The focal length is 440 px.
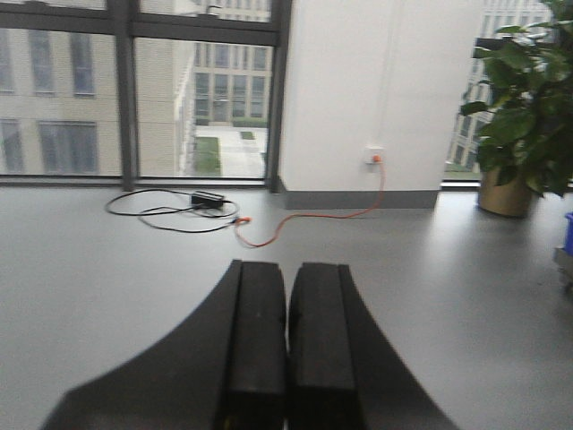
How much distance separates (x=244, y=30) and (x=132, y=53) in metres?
0.61

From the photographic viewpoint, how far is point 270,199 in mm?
2546

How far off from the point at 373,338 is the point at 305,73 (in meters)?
2.22

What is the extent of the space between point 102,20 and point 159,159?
785 millimetres

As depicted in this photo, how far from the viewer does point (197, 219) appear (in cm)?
224.6

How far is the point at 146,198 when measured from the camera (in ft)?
8.02

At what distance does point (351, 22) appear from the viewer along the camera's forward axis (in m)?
2.17

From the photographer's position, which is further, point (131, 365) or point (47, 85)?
point (47, 85)

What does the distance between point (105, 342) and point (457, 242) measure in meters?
1.66

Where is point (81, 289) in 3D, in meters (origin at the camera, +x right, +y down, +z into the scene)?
(-0.732, 0.351, 1.639)

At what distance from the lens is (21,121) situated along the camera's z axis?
7.933 ft

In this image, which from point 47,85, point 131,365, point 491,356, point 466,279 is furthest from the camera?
point 47,85

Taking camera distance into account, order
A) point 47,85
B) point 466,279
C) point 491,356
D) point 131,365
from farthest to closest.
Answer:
1. point 47,85
2. point 466,279
3. point 491,356
4. point 131,365

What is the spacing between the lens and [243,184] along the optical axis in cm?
265.8

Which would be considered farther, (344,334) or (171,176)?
(171,176)

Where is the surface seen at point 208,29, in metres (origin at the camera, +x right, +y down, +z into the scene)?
(-0.378, -0.874, 2.337)

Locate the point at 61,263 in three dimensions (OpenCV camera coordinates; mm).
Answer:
(-885, 279, 1794)

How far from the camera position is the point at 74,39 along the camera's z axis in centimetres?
230.8

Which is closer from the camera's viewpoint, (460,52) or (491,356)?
(491,356)

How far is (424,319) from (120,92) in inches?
72.66

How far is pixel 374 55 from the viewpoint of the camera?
2.25 meters

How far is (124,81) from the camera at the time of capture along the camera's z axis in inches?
91.87

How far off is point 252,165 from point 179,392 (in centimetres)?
262.8
